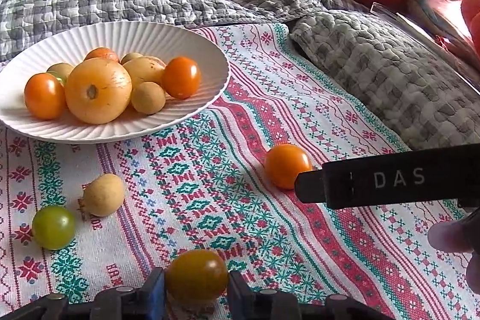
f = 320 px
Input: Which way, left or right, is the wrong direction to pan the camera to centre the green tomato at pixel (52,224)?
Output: right
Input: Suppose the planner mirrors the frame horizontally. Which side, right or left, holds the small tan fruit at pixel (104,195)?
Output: right
